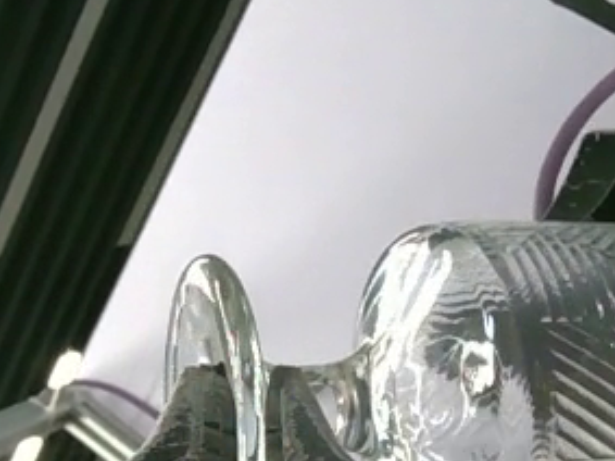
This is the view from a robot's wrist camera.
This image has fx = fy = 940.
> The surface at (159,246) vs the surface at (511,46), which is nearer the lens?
The nearer one is the surface at (511,46).
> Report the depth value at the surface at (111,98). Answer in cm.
Approximately 275.5cm.
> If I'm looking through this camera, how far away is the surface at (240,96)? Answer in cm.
91.1cm from the camera.
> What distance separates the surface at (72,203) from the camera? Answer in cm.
287.3cm from the camera.
